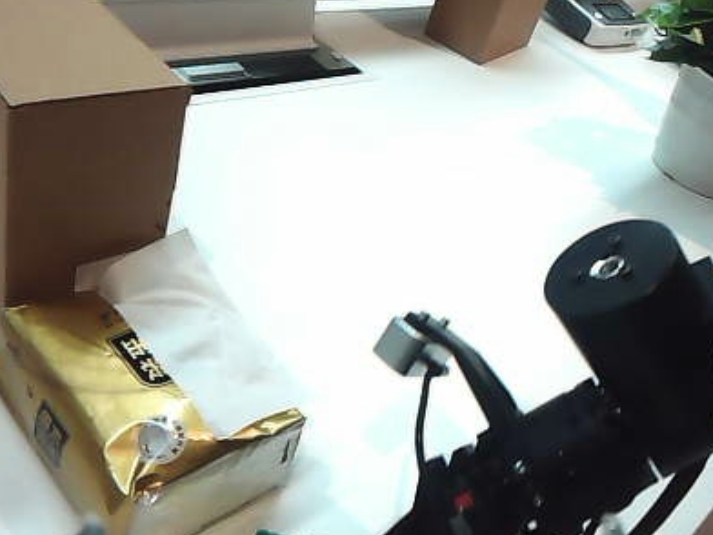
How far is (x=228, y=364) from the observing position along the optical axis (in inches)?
17.82

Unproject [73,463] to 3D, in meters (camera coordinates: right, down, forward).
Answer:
(-0.132, 0.091, 0.409)

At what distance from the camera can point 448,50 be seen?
1.08 meters

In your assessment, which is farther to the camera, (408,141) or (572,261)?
(408,141)

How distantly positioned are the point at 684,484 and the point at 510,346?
0.23 m

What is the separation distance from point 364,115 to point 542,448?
54.4cm

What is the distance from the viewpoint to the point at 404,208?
2.414 ft

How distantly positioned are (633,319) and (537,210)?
48.6cm

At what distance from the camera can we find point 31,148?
0.40 metres

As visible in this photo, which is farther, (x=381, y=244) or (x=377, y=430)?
(x=381, y=244)

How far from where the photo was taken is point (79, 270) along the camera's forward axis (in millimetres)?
463

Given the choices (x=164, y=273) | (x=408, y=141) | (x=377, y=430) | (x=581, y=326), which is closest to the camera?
(x=581, y=326)

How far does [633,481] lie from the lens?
0.37 meters

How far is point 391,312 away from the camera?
616 mm

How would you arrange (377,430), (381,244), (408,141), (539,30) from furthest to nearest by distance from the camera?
(539,30)
(408,141)
(381,244)
(377,430)

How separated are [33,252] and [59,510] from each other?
0.13 meters

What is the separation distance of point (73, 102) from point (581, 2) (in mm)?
1065

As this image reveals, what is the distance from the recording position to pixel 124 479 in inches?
15.27

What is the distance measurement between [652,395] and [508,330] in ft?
0.94

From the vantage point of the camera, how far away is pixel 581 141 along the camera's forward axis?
0.97 metres

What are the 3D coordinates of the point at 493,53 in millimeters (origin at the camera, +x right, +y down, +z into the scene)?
(184, -288, 1087)

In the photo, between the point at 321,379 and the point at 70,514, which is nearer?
the point at 70,514

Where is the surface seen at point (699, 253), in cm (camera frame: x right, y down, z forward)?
(35.5, -1.4, 83.0)
